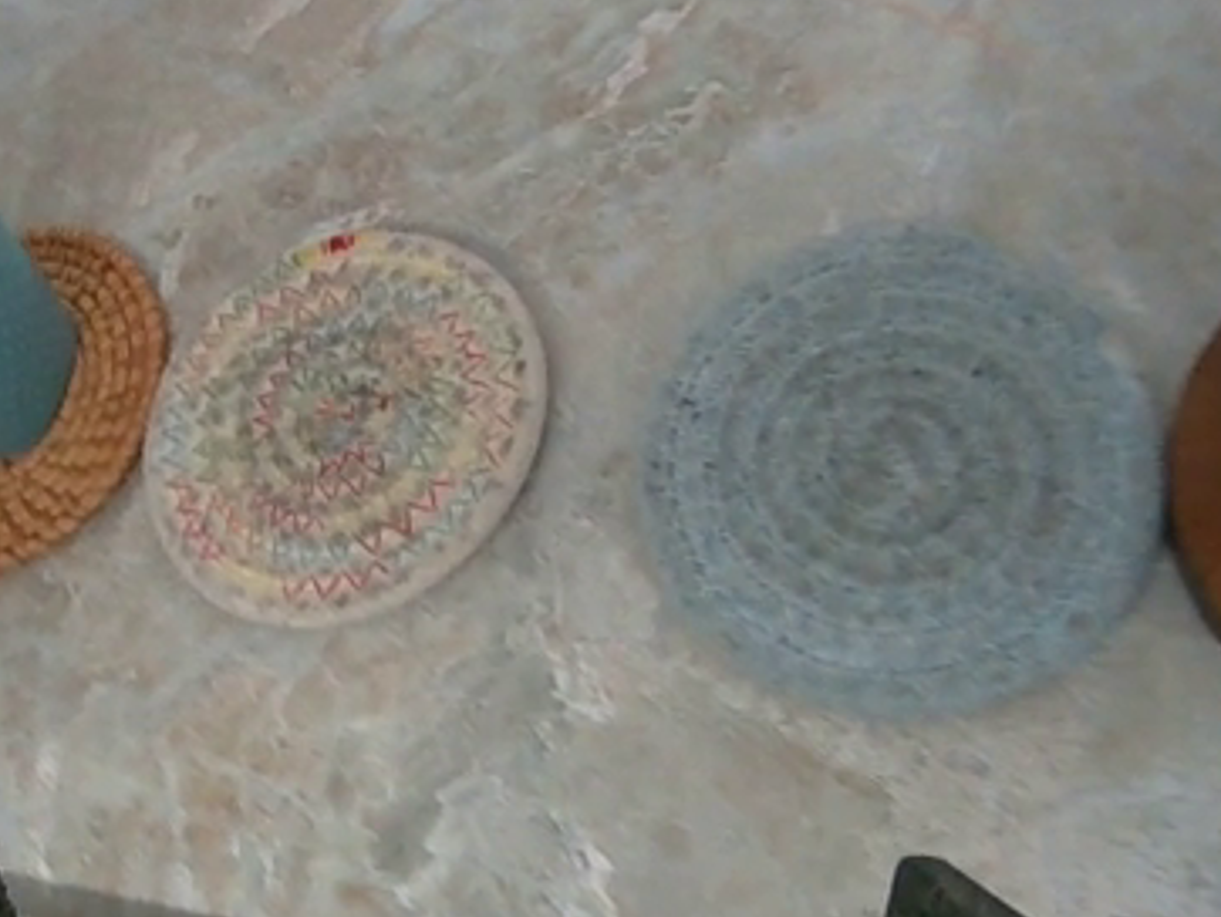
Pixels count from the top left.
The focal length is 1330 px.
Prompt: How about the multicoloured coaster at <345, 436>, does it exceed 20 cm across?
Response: nope

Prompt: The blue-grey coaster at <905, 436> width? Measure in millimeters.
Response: 104 mm

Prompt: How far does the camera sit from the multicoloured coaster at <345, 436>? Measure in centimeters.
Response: 32.3 cm

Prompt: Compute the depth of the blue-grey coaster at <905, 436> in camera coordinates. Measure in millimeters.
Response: 273 mm

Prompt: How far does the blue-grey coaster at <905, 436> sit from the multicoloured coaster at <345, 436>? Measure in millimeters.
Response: 129 mm

